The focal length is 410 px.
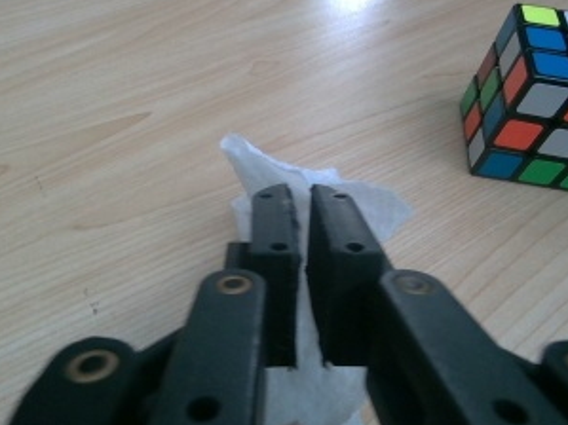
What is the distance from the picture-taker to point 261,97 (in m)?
0.23

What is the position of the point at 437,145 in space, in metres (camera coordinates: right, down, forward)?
(0.078, -0.034, 0.214)

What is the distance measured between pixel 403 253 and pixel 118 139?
145 mm

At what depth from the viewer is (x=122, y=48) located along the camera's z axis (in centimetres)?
24.5

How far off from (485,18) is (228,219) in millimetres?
242

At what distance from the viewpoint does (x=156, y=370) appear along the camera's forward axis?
6.5cm

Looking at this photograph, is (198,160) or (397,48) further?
(397,48)

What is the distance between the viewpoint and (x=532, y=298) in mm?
167

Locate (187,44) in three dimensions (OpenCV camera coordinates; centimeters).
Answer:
(-6.0, -10.5, 25.2)

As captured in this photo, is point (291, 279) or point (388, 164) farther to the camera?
point (388, 164)

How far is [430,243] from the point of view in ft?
0.59

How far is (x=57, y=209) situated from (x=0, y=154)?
0.160 feet

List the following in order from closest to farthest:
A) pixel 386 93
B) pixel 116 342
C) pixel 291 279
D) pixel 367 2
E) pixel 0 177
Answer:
pixel 116 342 < pixel 291 279 < pixel 0 177 < pixel 386 93 < pixel 367 2

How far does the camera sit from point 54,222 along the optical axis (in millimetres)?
171

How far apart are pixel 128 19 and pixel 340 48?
0.460 feet

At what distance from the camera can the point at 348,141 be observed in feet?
0.69

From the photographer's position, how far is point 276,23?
27.1 centimetres
